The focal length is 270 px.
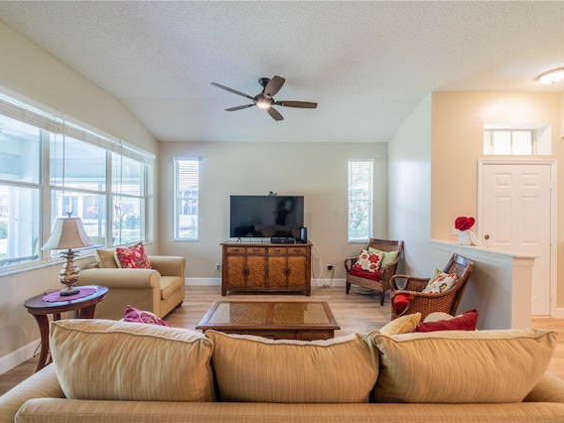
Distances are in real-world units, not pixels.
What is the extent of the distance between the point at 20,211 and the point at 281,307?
255cm

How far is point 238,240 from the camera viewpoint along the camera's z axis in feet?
15.2

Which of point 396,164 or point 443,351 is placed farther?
point 396,164

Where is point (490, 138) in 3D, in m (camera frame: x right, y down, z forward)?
(2.74, -0.96, 3.42)

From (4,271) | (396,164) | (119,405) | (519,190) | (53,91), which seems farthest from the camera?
(396,164)

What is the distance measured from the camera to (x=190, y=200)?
4858 millimetres

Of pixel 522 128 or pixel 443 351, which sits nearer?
pixel 443 351

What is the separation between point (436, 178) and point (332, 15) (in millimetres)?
2206

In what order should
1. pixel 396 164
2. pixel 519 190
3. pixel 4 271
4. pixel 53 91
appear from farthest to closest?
pixel 396 164 > pixel 519 190 > pixel 53 91 > pixel 4 271

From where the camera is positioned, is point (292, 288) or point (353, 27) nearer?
point (353, 27)

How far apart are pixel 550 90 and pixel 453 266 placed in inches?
102

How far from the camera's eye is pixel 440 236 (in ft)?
10.7

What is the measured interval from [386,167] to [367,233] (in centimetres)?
126

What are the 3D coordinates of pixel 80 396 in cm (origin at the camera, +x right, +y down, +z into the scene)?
(-65, 60, 88)

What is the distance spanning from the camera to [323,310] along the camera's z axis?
8.10 ft

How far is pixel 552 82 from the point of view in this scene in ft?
9.61

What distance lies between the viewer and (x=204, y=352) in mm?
858

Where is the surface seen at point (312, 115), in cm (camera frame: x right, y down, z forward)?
(47, -146, 402)

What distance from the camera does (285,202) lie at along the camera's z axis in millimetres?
4511

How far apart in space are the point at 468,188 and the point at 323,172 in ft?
7.37

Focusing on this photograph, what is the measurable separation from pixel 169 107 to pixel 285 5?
2466mm

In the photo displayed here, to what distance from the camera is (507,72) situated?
2843mm

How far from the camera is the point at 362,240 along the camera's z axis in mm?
4779
